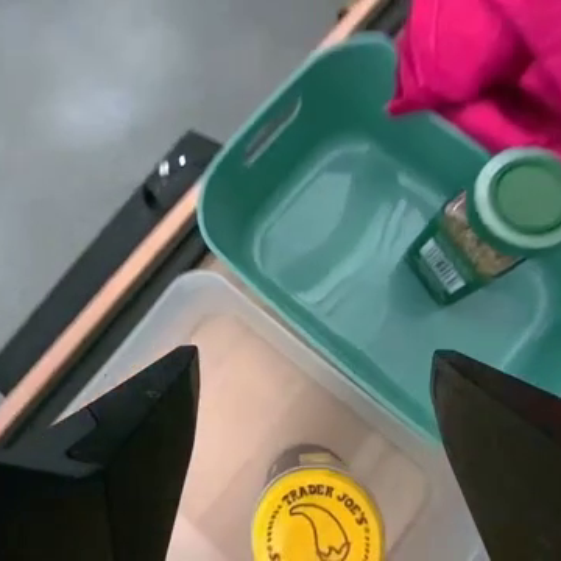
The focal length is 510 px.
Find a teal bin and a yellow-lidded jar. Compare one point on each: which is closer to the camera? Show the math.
Teal bin: at (285, 203), depth ≈ 32.1 cm
Yellow-lidded jar: at (312, 515), depth ≈ 18.4 cm
Depths: 18.4 < 32.1
Closer to the camera: yellow-lidded jar
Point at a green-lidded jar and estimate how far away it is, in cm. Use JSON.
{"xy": [504, 226], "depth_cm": 20.2}
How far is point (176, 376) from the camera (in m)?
0.09
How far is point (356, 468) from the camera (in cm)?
29.0
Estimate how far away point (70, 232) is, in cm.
122.1
